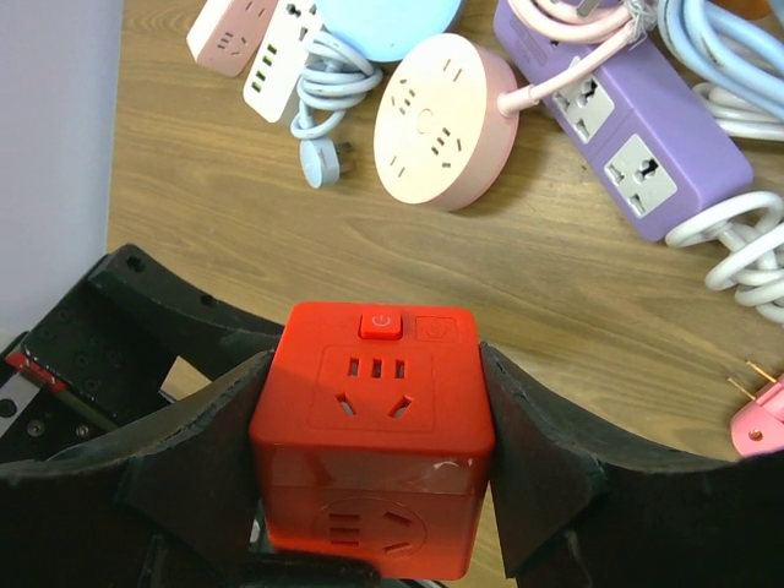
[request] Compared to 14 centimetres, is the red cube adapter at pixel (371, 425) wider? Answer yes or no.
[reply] No.
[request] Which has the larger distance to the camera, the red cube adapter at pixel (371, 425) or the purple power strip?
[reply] The purple power strip.
